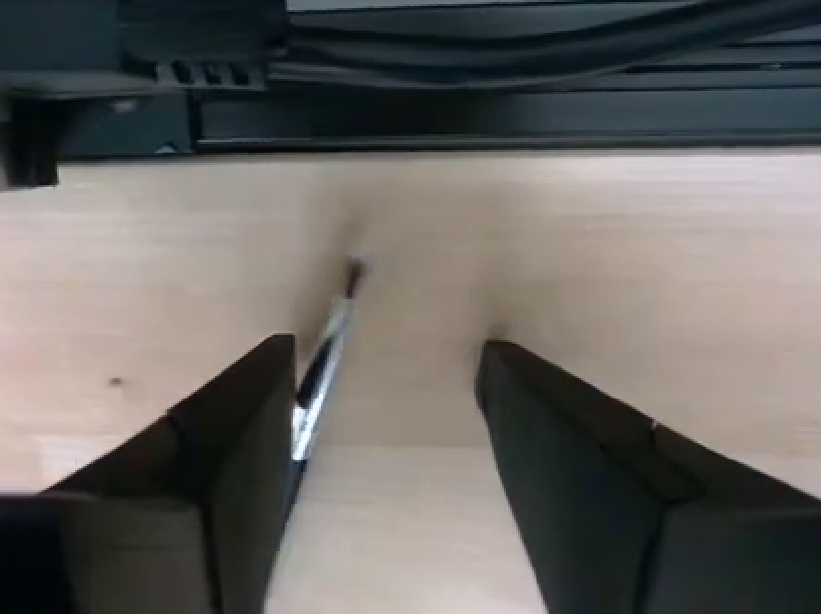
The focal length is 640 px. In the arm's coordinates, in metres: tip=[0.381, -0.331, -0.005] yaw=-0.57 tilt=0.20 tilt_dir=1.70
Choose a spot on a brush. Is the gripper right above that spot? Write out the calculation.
Brush: pixel (327, 363)
Spot straight below the gripper: (405, 376)
Gap right in the picture ≈ -0.012 m
Gap up in the picture ≈ 0.004 m
Picture right, in the arm's axes = (cos(yaw), sin(yaw)) = (cos(-0.57), sin(-0.57)) = (0.842, -0.540)
Picture up, in the arm's axes = (-sin(yaw), cos(yaw)) = (0.540, 0.842)
Move = gap right · picture right + gap up · picture up = -0.012 · (0.842, -0.540) + 0.004 · (0.540, 0.842) = (-0.008, 0.010) m
New position = tip + move = (0.381, -0.331) + (-0.008, 0.010) = (0.373, -0.321) m
Length of the move = √((-0.008)² + 0.010²) = 0.013 m
Lined up (within 0.02 m)? 0.013 < 0.02, so yes
